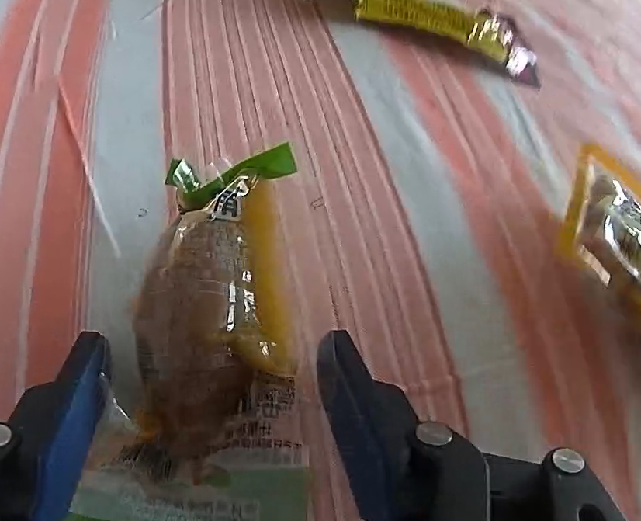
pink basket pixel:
pink basket not found
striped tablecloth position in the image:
[19, 122]
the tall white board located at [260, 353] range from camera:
not found
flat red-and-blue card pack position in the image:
not in the image
